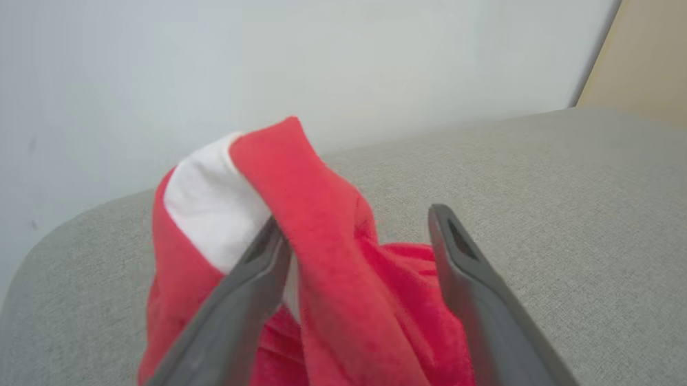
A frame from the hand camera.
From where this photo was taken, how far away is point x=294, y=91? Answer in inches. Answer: 18 in
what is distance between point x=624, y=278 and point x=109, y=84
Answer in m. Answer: 0.50 m
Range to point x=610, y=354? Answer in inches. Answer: 7 in
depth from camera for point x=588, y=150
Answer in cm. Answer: 40 cm
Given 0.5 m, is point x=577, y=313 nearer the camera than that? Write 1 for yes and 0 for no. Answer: 1
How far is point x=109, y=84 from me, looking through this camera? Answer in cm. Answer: 36 cm
